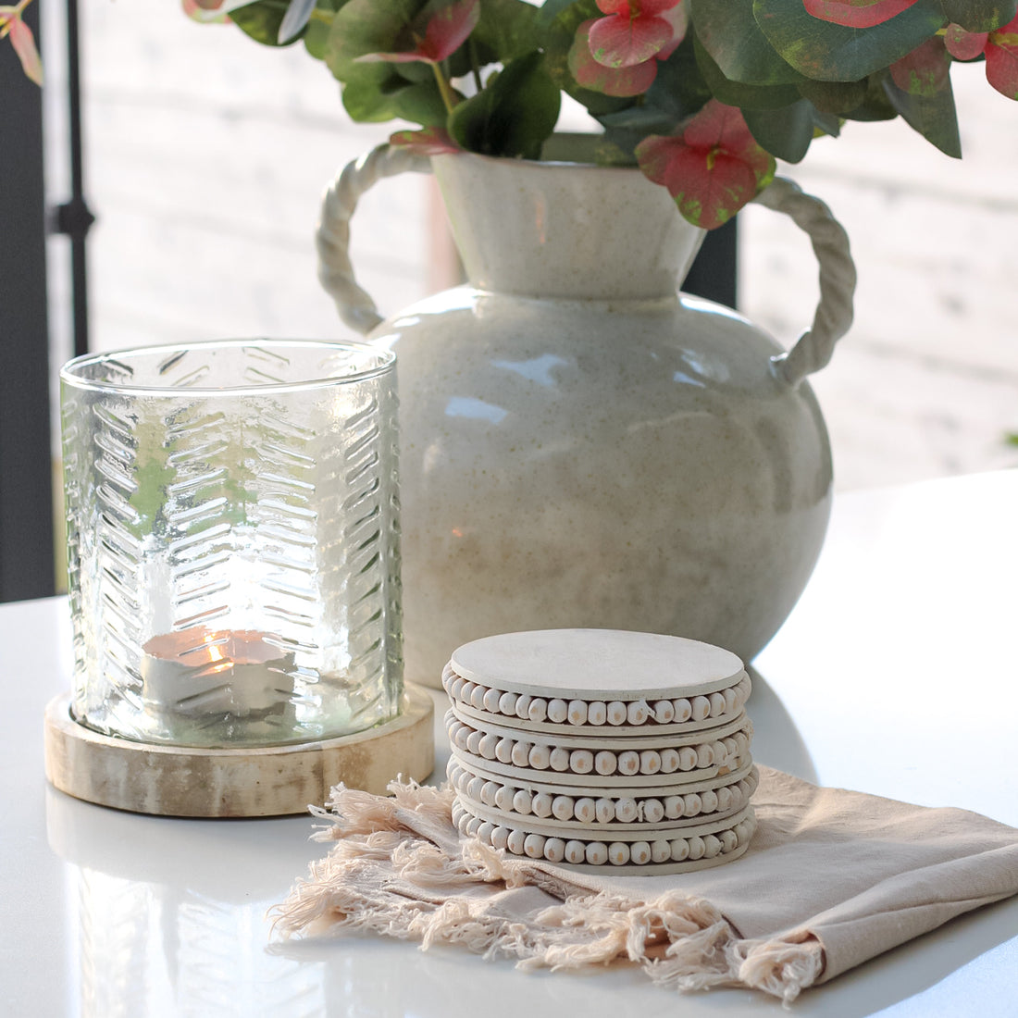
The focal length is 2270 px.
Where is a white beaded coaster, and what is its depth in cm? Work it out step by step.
Pixel: (601, 749)
Opposite edges: (448, 718), (756, 779)
Size in the image = √((756 - 448)² + (779 - 718)²) = 314 px
Actual size ≈ 10.4 cm
Distance = focal length × actual size / size in the image = 2270 × 10.4 / 314 = 75.2 cm
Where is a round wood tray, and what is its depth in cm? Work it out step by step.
Pixel: (234, 767)
Opposite edges: (48, 774), (433, 759)
Size in the image = √((433 - 48)² + (774 - 759)²) = 385 px
Actual size ≈ 14.0 cm
Distance = focal length × actual size / size in the image = 2270 × 14.0 / 385 = 82.5 cm
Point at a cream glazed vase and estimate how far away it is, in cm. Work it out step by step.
Pixel: (594, 415)
Opposite edges: (403, 151), (750, 655)
Size in the image = √((750 - 403)² + (655 - 151)²) = 612 px
Actual size ≈ 24.8 cm
Distance = focal length × actual size / size in the image = 2270 × 24.8 / 612 = 92.0 cm
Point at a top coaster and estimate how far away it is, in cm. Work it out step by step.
Pixel: (598, 664)
Opposite edges: (453, 660), (740, 668)
Size in the image = √((740 - 453)² + (668 - 660)²) = 287 px
Actual size ≈ 9.7 cm
Distance = focal length × actual size / size in the image = 2270 × 9.7 / 287 = 76.7 cm
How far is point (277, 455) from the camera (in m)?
0.828
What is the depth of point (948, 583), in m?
1.156
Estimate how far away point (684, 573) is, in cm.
91.1
